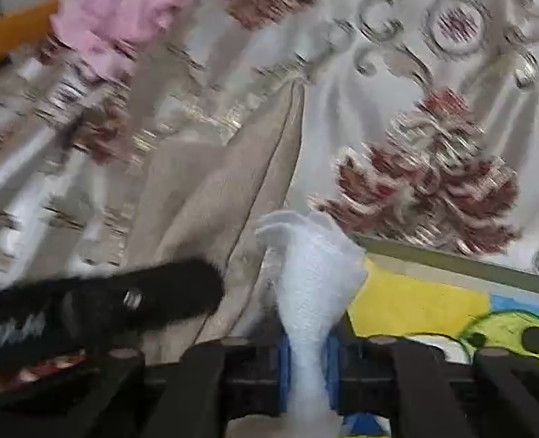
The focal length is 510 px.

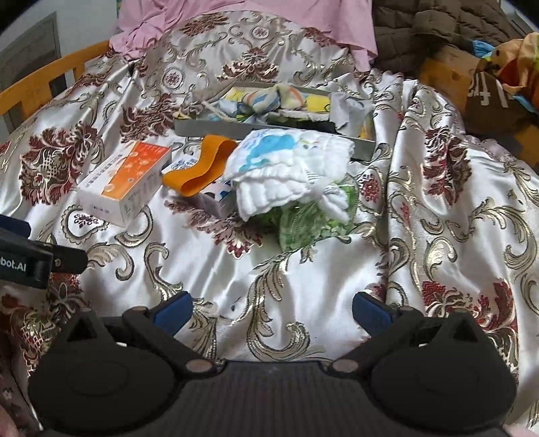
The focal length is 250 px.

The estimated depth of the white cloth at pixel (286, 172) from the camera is 8.2 inches.
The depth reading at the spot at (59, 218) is 8.6 inches.
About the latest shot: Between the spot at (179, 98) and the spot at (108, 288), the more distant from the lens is the spot at (179, 98).
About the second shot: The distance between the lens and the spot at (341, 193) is 7.8 inches.
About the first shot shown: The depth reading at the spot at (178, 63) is 19.5 inches.
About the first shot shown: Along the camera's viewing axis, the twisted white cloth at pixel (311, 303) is 4.7 inches out.
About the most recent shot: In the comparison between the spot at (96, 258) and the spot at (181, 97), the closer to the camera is the spot at (96, 258).
